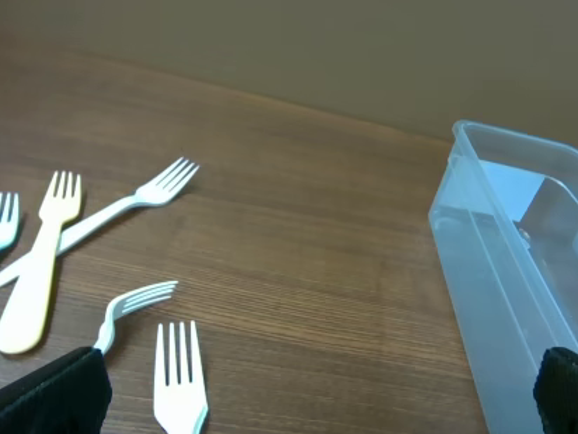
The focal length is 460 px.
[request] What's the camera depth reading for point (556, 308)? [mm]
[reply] 204 mm.
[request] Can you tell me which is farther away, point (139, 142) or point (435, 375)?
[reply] Point (139, 142).
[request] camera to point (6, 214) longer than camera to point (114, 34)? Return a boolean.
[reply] False
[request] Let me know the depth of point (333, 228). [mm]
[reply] 401 mm.
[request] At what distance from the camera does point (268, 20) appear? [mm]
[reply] 547 mm.
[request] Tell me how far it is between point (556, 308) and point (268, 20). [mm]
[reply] 467 mm.
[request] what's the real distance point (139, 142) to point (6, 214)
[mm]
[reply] 148 mm.
